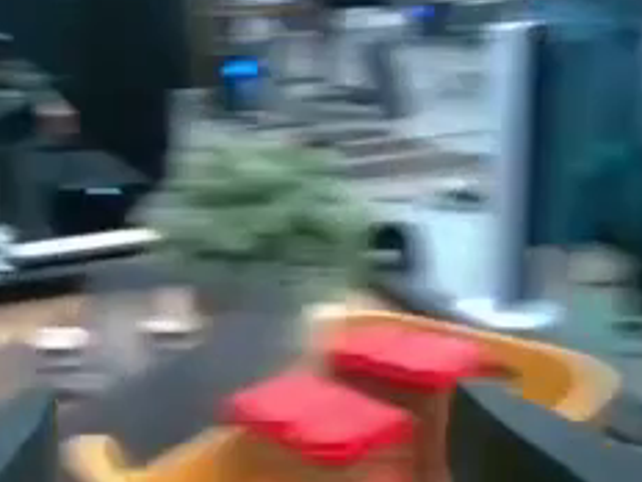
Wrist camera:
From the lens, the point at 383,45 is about 3918 mm away.
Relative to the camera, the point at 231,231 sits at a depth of 617 mm.
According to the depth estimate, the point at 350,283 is 637 mm from the camera.
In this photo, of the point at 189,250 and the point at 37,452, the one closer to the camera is the point at 37,452.
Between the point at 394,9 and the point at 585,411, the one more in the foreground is the point at 585,411.
